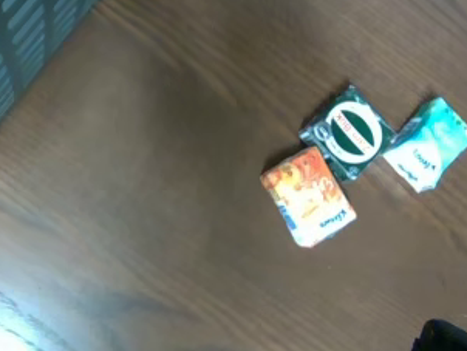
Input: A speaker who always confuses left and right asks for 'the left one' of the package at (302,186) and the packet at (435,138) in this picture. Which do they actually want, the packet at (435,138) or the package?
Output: the packet
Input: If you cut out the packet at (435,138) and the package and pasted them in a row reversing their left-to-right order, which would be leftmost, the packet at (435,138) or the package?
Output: the packet
